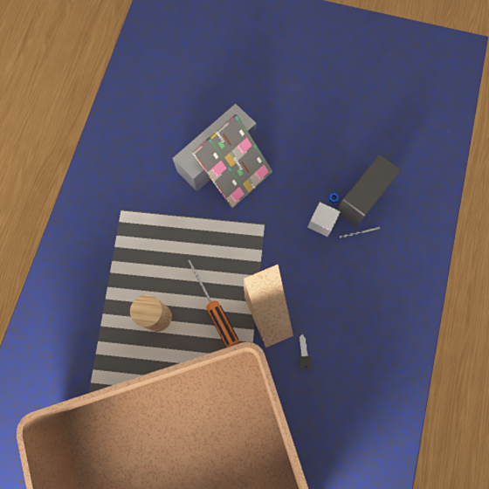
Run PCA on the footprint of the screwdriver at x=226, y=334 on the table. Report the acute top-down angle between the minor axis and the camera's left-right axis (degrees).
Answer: around 27 degrees
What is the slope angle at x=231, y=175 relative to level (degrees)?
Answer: around 44 degrees
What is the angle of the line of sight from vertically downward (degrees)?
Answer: around 14 degrees
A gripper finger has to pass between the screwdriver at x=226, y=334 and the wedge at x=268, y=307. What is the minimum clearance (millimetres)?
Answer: around 31 millimetres
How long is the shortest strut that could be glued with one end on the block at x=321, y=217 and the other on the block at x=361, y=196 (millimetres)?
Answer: around 7 millimetres
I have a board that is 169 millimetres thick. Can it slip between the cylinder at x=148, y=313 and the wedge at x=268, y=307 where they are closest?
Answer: no
